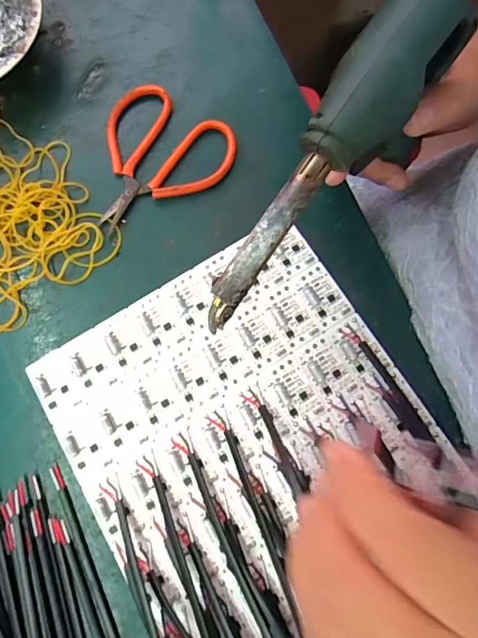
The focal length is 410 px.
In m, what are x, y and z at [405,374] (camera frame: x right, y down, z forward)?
(0.099, 0.029, 0.288)

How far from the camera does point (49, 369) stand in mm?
258

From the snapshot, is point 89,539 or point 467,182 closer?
point 467,182

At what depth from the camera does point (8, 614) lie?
24.1 centimetres

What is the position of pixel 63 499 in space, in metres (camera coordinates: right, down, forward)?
(-0.108, 0.105, 0.254)

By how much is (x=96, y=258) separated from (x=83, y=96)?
12.9 cm

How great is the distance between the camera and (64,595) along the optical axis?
250mm

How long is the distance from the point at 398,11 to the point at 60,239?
0.227 meters

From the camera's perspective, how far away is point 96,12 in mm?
279

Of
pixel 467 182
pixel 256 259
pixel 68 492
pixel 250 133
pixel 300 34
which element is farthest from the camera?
pixel 300 34

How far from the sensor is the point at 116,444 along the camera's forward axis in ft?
0.853

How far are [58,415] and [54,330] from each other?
0.173 ft

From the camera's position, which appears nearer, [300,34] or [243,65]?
[243,65]

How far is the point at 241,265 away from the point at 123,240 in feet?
0.369

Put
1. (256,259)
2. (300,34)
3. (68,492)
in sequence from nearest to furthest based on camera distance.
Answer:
(256,259), (68,492), (300,34)

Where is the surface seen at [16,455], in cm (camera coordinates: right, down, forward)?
(-14.0, 8.2, 25.2)

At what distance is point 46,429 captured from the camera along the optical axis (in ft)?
0.839

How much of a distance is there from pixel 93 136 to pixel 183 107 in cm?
7.2

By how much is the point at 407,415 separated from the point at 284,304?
0.315 ft

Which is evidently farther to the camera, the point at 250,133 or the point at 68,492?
the point at 250,133

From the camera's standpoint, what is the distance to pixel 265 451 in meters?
0.272

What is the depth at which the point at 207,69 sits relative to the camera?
29.2 centimetres

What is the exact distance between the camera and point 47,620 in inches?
9.65
